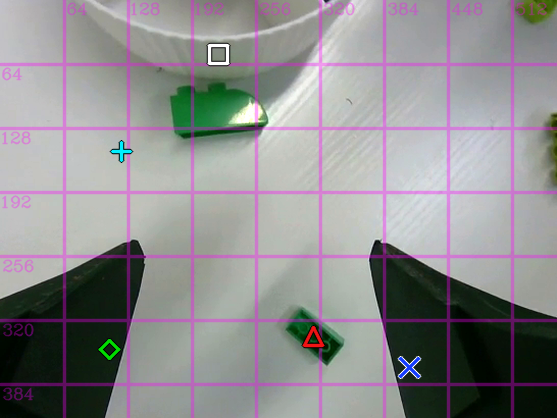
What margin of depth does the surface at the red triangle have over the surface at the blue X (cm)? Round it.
Approximately 13 centimetres.
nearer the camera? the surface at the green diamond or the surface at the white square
The surface at the green diamond.
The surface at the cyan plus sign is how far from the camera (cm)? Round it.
Approximately 22 centimetres.
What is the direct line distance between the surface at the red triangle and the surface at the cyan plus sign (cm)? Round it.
Approximately 15 centimetres.
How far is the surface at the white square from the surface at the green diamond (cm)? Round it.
Approximately 11 centimetres.
